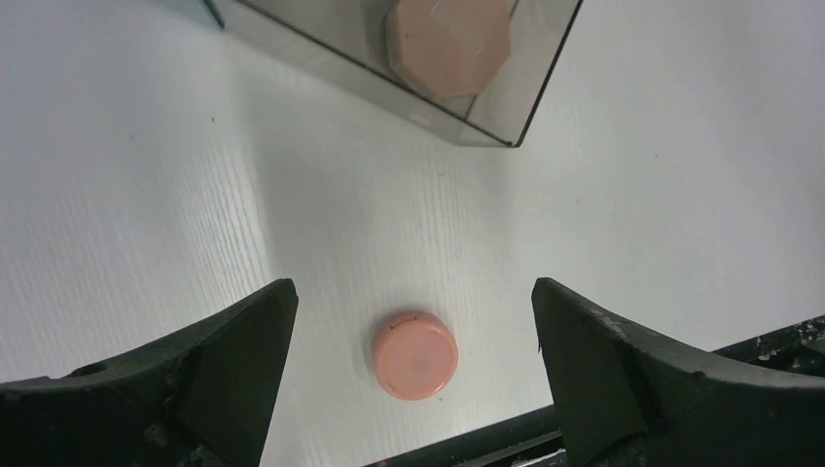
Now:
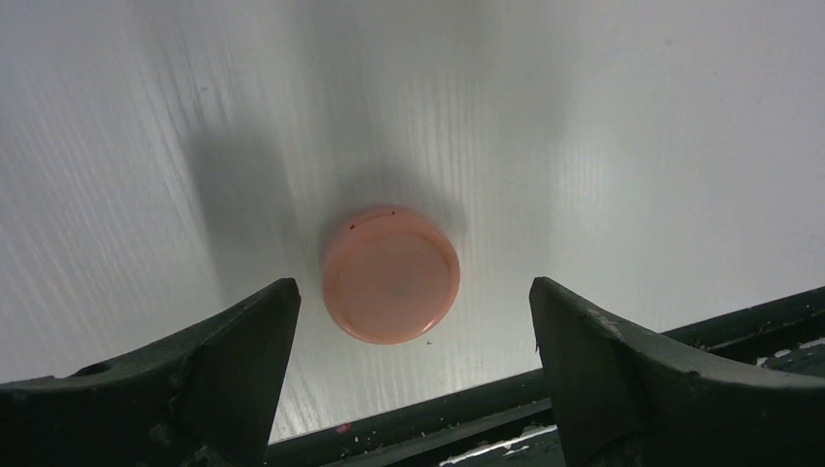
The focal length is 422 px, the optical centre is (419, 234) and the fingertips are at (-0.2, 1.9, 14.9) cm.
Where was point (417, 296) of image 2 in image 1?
[431, 369]
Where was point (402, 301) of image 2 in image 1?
[422, 372]
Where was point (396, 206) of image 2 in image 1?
[417, 313]
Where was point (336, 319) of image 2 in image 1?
[382, 385]
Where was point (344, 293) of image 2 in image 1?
[388, 368]
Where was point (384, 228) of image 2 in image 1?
[411, 327]
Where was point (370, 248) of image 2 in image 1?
[402, 339]
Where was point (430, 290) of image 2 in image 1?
[440, 364]
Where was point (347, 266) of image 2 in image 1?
[389, 351]
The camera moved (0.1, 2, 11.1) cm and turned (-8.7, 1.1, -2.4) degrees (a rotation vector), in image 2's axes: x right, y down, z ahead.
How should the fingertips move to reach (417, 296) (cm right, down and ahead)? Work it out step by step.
In image 1: (431, 369)
Lens distortion: small
Without the rotation = (431, 369) rotated by (8.7, -1.1, 2.4) degrees = (418, 301)
Parallax in y = 301 - 296 = 5 px, too small to triangulate
Depth by eye ≈ 16.5 cm
Right of the camera = (x - centre x) · depth / focal length = (417 - 419) · 16.5 / 422 = -0.1 cm
Down from the camera = (y - centre y) · depth / focal length = (296 - 234) · 16.5 / 422 = 2.4 cm
From the fingertips = (right, down, depth) - fingertips = (-0.1, 2.4, 16.5) - (-0.2, 1.9, 14.9) = (0.1, 0.5, 1.6) cm
Between the fingers? maybe
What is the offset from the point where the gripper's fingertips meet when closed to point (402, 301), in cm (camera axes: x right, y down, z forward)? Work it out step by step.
In image 1: (422, 372)
Lens distortion: small
Without the rotation = (422, 372) rotated by (8.7, -1.1, 2.4) degrees = (410, 304)
Parallax in x = 410 - 402 = 8 px, too small to triangulate
Depth by eye ≈ 16.4 cm
Right of the camera = (x - centre x) · depth / focal length = (402 - 419) · 16.4 / 422 = -0.7 cm
Down from the camera = (y - centre y) · depth / focal length = (301 - 234) · 16.4 / 422 = 2.6 cm
From the fingertips = (right, down, depth) - fingertips = (-0.7, 2.6, 16.4) - (-0.2, 1.9, 14.9) = (-0.5, 0.7, 1.5) cm
Between the fingers? maybe
